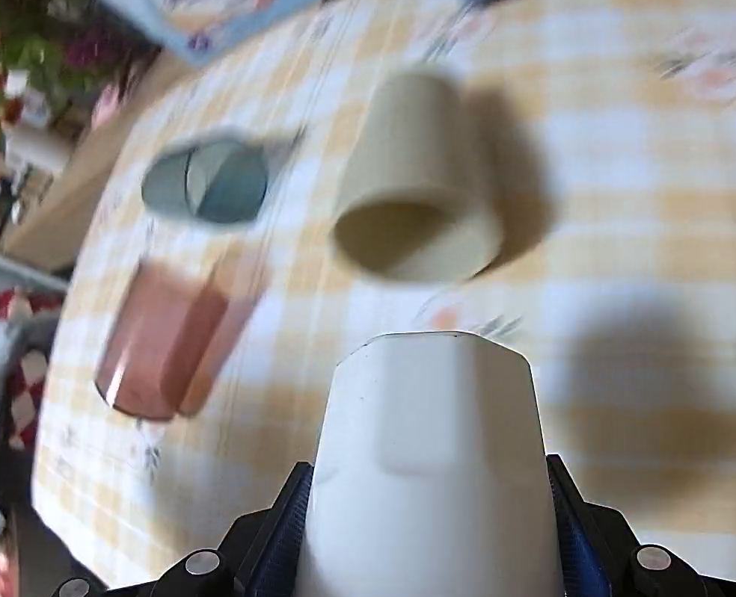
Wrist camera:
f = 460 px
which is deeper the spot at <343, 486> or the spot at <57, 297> The spot at <57, 297> is the more distant one.
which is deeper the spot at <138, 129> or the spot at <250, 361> The spot at <138, 129> is the more distant one.
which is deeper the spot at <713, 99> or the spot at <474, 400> The spot at <713, 99> is the more distant one.
